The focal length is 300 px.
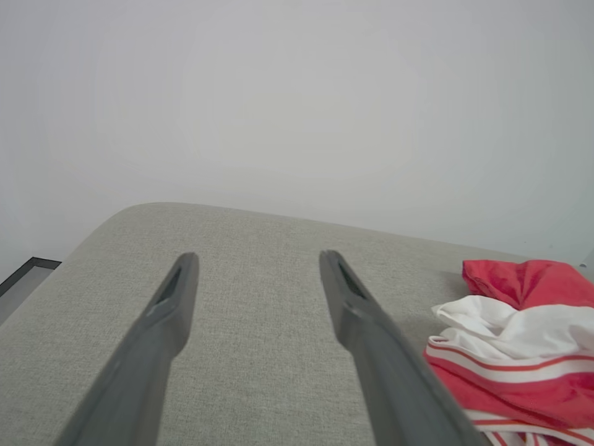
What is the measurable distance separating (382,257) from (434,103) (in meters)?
0.329

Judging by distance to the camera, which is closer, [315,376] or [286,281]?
[315,376]

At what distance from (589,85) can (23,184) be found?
1.147 meters

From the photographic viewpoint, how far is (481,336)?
254 millimetres

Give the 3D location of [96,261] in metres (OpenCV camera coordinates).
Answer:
(-0.237, 0.047, 0.337)

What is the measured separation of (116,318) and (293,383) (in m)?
0.173

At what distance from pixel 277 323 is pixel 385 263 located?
0.571 ft

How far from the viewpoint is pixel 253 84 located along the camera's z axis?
0.519m

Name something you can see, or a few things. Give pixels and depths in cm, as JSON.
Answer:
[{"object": "garment", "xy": [541, 347], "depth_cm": 24.2}]

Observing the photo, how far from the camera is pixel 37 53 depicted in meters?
0.469

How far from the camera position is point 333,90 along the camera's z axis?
535 millimetres

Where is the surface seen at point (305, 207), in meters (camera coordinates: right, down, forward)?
(0.015, -0.032, 0.657)

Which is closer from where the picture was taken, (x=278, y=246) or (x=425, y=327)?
(x=425, y=327)

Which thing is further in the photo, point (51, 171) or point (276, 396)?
point (51, 171)

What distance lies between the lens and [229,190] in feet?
2.044

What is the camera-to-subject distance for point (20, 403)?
0.649 feet

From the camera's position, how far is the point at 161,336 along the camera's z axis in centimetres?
7.1

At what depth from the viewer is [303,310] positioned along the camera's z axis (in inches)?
12.42
